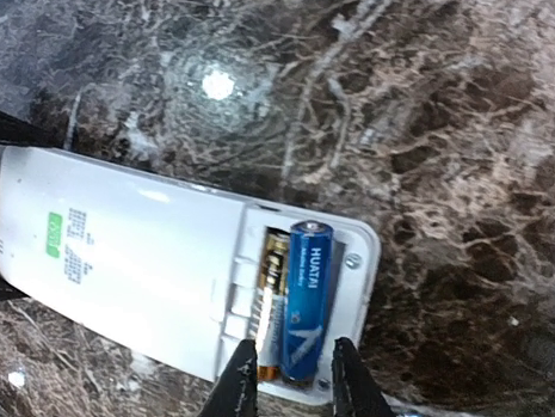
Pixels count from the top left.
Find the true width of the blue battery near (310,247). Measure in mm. 10 mm.
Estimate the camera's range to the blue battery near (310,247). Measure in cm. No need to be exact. 9 cm.
